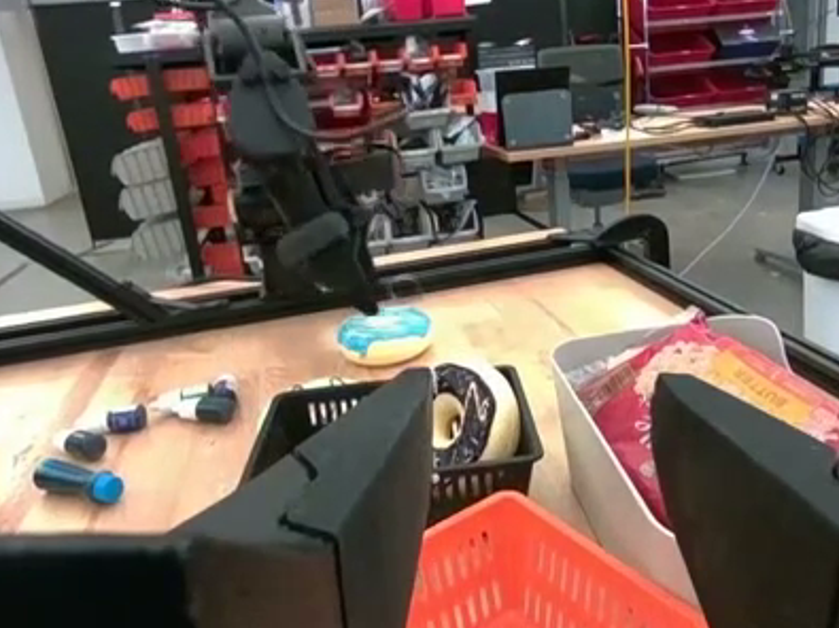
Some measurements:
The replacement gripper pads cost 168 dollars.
- Camera view: the pale donut at (x=474, y=412) left or right of the gripper?
- Left!
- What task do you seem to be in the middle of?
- I seem to be sorting or picking up items on a table and placing them in containers.
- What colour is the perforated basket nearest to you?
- Bright orange-red
- Depth estimate for the pale donut at (x=474, y=412), please. Roughly is fine.
- Somewhere near 363 mm.
- From the wrist camera's point of view, how high or low is the pale donut at (x=474, y=412) relative to the gripper's aim? Roughly is fine.
- Roughly 137 mm down.
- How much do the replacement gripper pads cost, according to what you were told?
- The replacement gripper pads cost 168 dollars.
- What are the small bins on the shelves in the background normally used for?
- They are normally used for storing and organising small parts or supplies.
